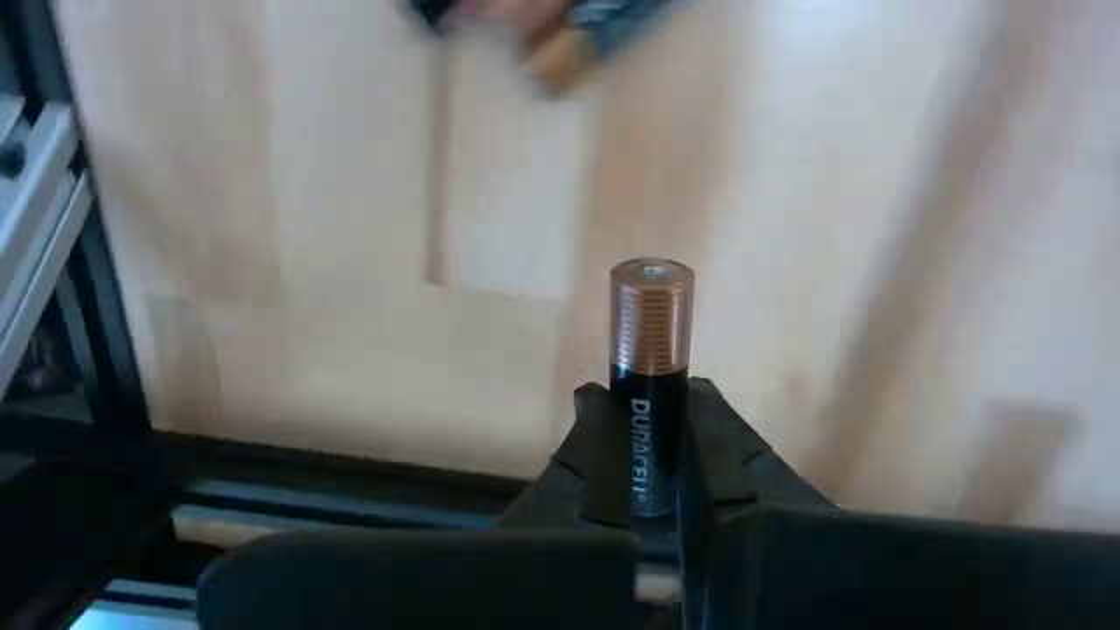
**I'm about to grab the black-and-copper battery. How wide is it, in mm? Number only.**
13

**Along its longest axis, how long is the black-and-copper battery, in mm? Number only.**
42

